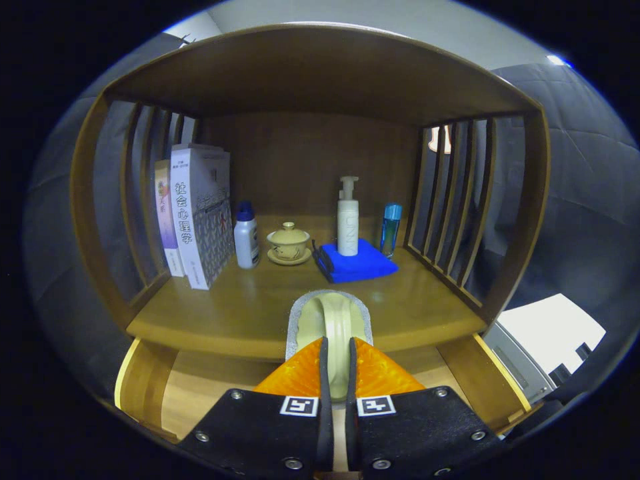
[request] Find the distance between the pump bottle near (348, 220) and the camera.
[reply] About 42.7 cm from the camera.
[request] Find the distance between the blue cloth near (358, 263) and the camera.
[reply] About 39.9 cm from the camera.
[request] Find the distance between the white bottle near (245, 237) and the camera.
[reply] About 37.0 cm from the camera.
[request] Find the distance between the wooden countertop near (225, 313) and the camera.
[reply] About 27.1 cm from the camera.
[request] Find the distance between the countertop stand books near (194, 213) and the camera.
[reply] About 27.7 cm from the camera.
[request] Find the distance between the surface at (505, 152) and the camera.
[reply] About 66.8 cm from the camera.
